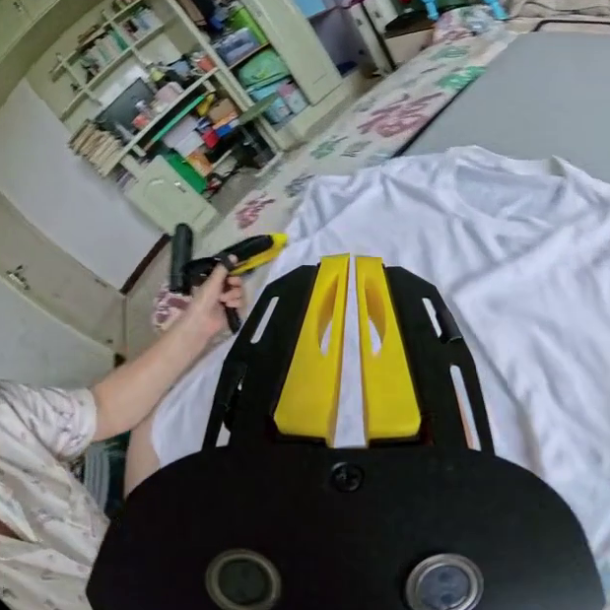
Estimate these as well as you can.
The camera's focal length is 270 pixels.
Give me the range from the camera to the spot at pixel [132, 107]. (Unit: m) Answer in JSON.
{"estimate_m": 1.932}

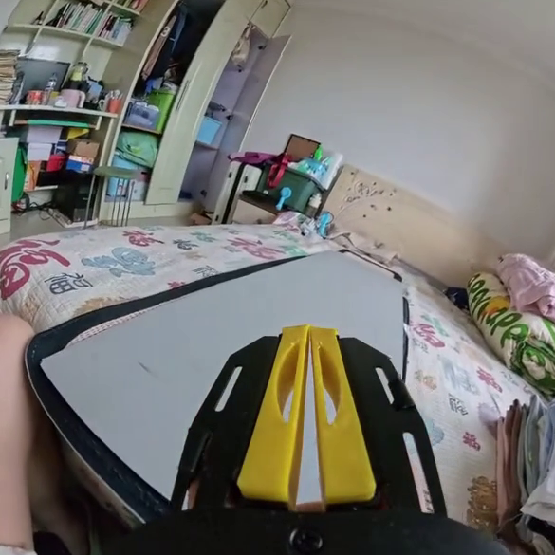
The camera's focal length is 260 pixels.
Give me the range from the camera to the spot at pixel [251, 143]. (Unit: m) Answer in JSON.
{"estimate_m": 3.093}

